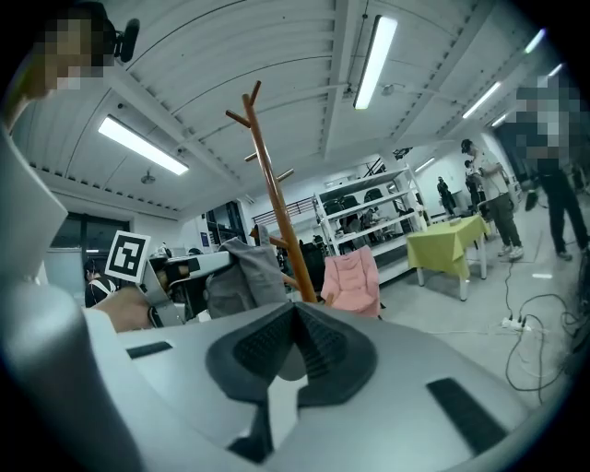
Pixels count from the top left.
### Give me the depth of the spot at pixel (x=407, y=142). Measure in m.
2.42 meters

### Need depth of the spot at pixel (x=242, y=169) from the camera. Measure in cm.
238 centimeters

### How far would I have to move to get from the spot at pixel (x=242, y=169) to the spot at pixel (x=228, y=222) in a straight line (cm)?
375 centimeters

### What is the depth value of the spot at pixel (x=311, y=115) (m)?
1.65 meters

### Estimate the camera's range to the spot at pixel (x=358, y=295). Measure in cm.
133 centimeters

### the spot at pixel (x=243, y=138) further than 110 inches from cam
no

